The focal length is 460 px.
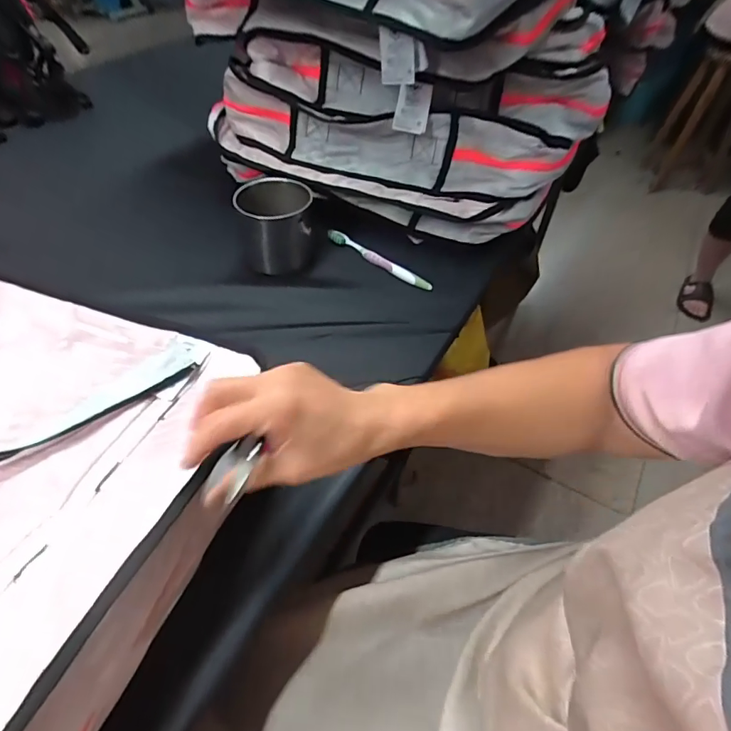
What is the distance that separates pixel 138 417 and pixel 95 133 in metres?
0.965

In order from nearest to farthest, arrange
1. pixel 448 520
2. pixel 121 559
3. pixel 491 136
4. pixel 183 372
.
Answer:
pixel 121 559 → pixel 183 372 → pixel 491 136 → pixel 448 520

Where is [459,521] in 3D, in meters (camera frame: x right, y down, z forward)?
(0.247, 0.415, 1.225)

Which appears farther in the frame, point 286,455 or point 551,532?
point 551,532

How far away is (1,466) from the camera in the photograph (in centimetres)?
35.0

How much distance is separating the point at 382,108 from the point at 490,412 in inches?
19.59

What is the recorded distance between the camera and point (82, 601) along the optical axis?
0.260 m

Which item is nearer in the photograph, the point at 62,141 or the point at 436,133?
the point at 436,133

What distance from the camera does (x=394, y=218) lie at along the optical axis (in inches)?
27.06

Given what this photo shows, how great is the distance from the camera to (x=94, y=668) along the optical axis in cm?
26.3

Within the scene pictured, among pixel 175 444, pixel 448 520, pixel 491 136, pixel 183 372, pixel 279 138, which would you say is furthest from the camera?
pixel 448 520

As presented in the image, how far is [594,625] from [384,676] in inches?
9.11

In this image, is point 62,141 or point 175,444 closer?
point 175,444

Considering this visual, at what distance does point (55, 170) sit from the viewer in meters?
0.985

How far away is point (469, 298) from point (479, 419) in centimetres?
30.2

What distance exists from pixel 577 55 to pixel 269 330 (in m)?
0.530

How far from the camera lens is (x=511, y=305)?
120.8 centimetres

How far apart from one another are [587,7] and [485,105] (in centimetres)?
33.1

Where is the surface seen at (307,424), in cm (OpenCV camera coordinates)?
(-3.7, 3.7, 28.8)

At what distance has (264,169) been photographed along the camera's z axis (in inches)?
28.44

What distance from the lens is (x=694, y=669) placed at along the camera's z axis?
16.0 cm

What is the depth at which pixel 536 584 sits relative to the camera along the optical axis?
1.437 feet

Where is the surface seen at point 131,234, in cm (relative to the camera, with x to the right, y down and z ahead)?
(-41.5, -23.2, 81.0)
